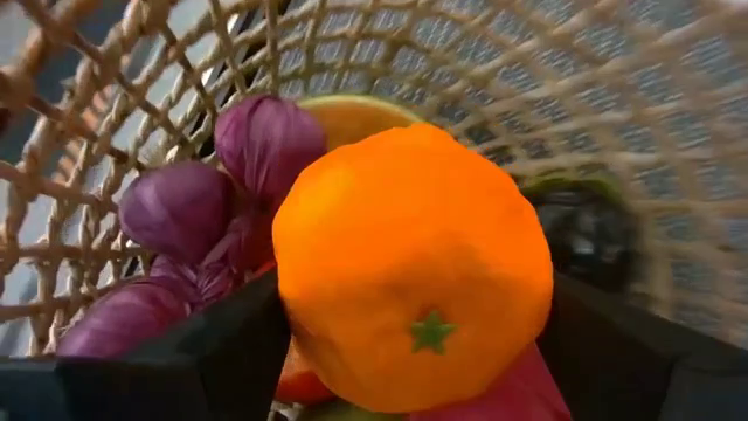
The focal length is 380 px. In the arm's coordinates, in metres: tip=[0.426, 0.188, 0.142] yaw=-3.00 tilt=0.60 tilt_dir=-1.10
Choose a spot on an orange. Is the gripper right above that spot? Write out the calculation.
Orange: pixel (411, 268)
Going straight down, the gripper lands at: (412, 280)
Offset right in the image ≈ 0.004 m
Offset up in the image ≈ 0.000 m
Image right, in the arm's axes = (cos(yaw), sin(yaw)) = (cos(-3.00), sin(-3.00)) = (-0.990, -0.141)
Image up, in the arm's axes = (-sin(yaw), cos(yaw)) = (0.141, -0.990)
Move = offset right * image right + offset up * image up = 0.004 * (-0.990, -0.141) + 0.000 * (0.141, -0.990) = (-0.004, -0.001) m
New position = tip + move = (0.426, 0.188) + (-0.004, -0.001) = (0.422, 0.187) m
Length of the move = sqrt((-0.004)^2 + (-0.001)^2) = 0.004 m
Lined up (within 0.02 m)? 0.004 < 0.02, so yes
